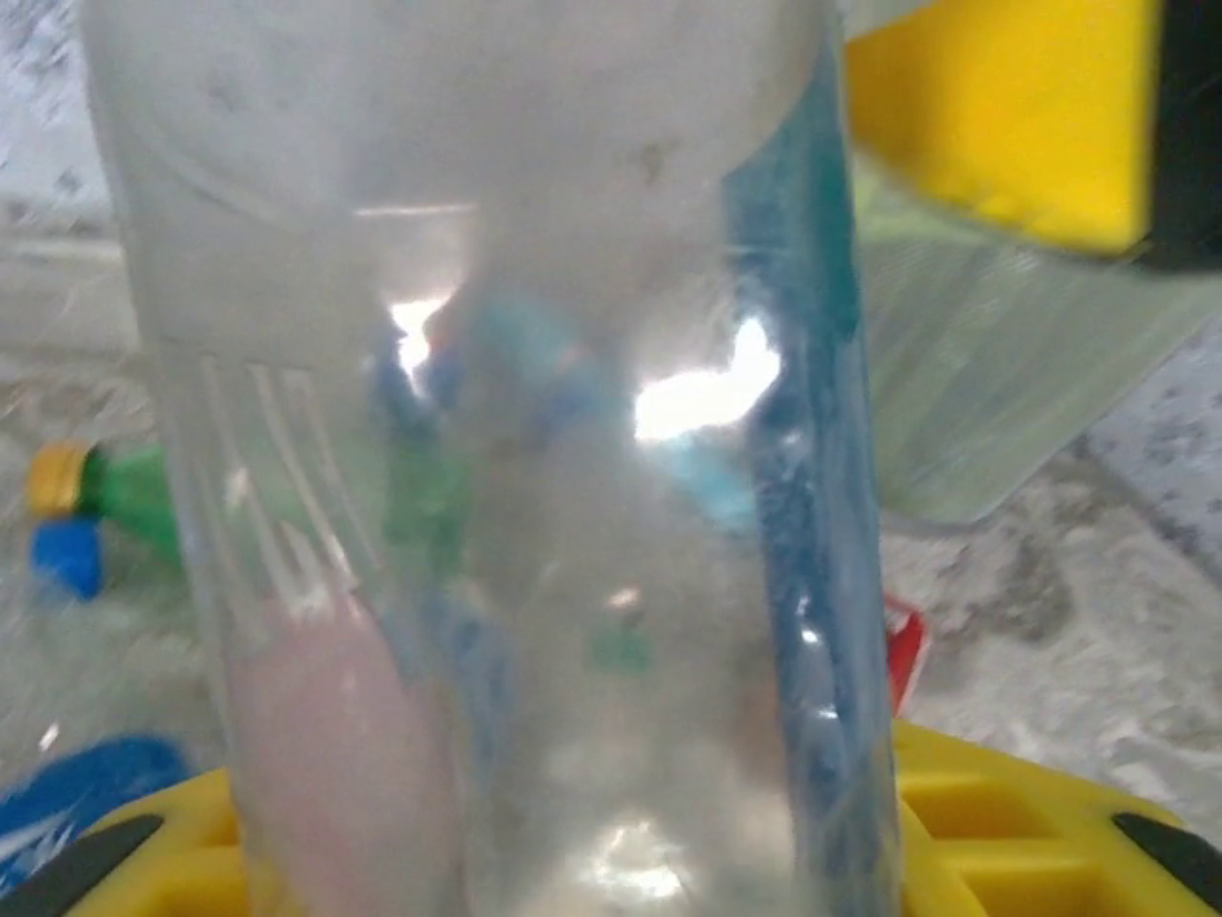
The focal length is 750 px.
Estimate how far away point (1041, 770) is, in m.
0.070
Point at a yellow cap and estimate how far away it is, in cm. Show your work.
Position in the image: (52, 482)
Edge pixels: (47, 516), (62, 441)
Size in pixels = sqrt((62 - 47)**2 + (516 - 441)**2) = 76 px
Physical size ~ 2.9 cm
Distance = focal length * physical size / size in pixels = 750 * 2.9 / 76 = 28.6 cm
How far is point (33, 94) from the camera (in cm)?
39.8
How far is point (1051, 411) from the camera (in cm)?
39.8
